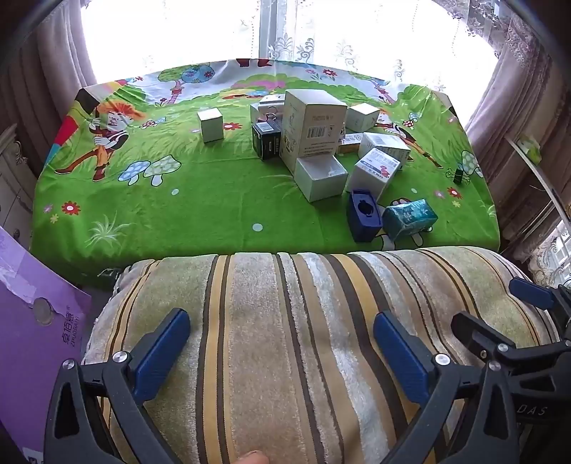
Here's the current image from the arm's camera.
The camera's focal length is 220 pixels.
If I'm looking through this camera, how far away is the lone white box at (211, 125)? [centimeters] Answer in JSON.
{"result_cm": 27.4}
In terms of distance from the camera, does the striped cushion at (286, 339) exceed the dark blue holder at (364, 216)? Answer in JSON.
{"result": false}
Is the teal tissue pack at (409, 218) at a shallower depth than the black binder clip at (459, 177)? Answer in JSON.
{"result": true}
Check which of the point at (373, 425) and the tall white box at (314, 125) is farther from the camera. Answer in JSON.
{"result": "tall white box at (314, 125)"}
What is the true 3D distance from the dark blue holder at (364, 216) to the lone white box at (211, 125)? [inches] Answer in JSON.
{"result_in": 9.7}
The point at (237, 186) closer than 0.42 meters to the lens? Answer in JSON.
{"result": true}
